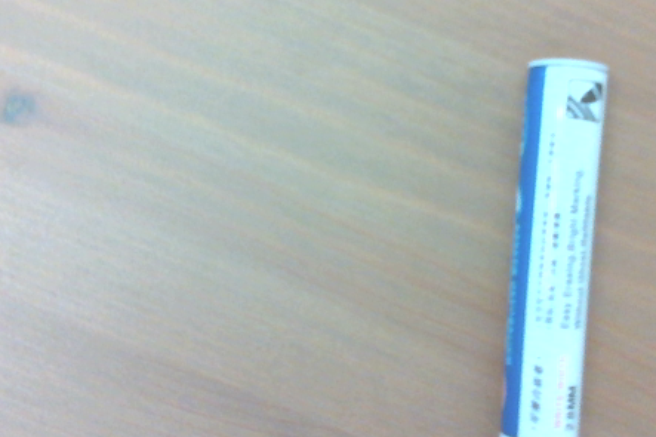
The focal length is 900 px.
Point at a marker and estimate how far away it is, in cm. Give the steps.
Position in the image: (564, 114)
Opposite edges: (509, 292), (589, 298)
Size in the image = √((589 − 509)² + (298 − 292)²) = 80 px
Real size ≈ 1.6 cm
Depth = focal length × real size ÷ size in the image = 900 × 1.6 ÷ 80 = 18.0 cm
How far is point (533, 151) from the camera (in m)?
0.187
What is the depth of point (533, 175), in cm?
18.6
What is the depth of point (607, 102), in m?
0.193
